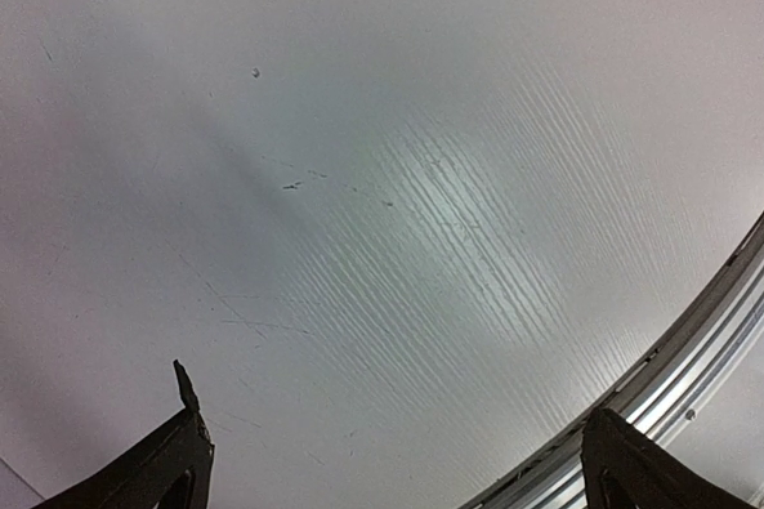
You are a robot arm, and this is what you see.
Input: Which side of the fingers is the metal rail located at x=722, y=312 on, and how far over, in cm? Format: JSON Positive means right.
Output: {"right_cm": 29.1}
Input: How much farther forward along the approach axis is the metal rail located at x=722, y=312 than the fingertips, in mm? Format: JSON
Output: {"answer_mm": 190}
